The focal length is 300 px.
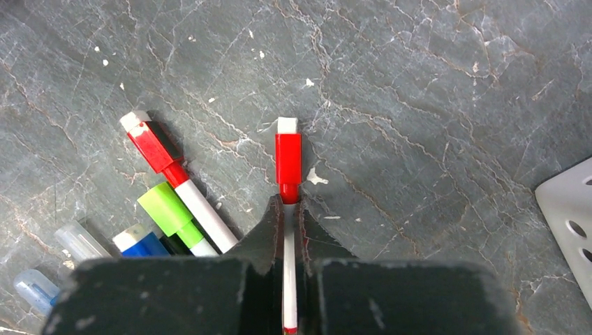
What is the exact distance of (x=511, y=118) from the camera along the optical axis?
144mm

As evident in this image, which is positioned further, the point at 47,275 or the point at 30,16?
the point at 47,275

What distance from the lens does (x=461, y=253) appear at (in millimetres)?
155

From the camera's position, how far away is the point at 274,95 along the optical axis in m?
0.146

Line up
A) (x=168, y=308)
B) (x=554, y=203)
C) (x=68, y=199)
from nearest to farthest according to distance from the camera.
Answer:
(x=168, y=308), (x=554, y=203), (x=68, y=199)

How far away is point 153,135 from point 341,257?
10.8cm

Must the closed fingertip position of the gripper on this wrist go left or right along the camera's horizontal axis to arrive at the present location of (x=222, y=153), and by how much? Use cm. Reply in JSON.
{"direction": "left", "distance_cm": 3.5}

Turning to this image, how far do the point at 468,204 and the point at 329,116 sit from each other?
83mm

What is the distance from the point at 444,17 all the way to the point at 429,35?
0.010 meters

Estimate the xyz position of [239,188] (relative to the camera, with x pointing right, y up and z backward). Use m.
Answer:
(-0.028, -0.010, -0.154)

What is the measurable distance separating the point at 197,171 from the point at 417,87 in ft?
0.379

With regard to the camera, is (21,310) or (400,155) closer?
(400,155)

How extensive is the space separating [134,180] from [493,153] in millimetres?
181

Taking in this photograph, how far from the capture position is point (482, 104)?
0.143 metres

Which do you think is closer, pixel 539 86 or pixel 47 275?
pixel 539 86

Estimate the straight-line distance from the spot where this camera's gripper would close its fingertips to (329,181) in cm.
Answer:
2.2

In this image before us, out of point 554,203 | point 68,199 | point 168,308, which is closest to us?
point 168,308

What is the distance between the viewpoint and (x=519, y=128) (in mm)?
144

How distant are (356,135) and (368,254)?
62 millimetres

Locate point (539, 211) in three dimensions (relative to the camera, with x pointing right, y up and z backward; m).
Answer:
(0.123, -0.022, -0.150)

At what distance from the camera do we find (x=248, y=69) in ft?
0.476

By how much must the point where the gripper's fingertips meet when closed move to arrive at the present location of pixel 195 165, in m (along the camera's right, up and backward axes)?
(-0.049, 0.018, -0.004)

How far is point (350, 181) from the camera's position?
0.151 meters

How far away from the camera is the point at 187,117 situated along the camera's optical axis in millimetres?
150

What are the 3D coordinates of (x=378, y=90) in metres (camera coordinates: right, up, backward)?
(0.040, 0.037, -0.144)

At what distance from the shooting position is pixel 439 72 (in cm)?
14.2

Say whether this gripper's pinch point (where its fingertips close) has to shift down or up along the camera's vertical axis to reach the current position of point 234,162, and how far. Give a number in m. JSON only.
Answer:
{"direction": "up", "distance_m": 0.020}
